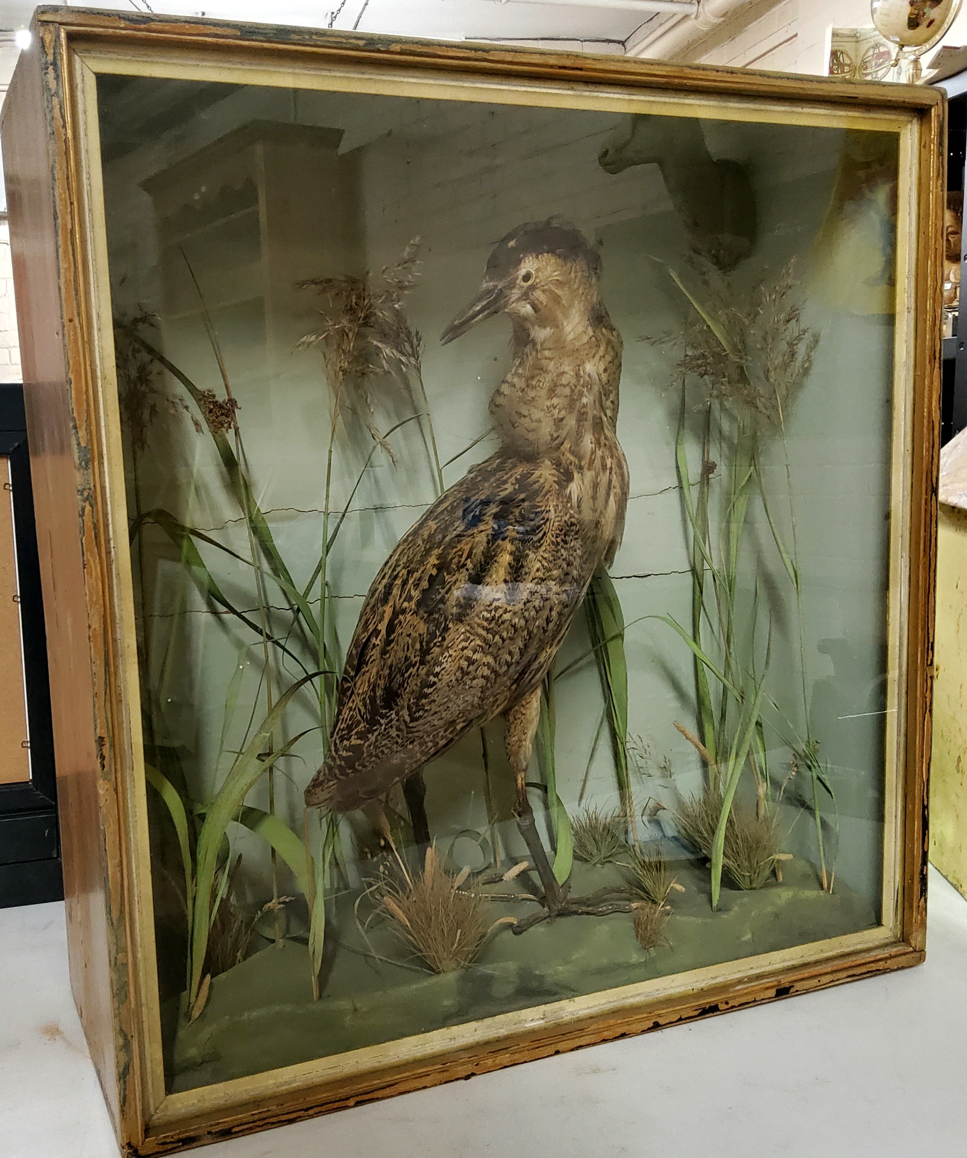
What does the tall grass stalk @ x=745, y=410 measure across (millimetres)? Leave out the unit.

93

How long is the tall grass stalk @ x=745, y=410 in reality (millimetres)? Leave out the unit.

547

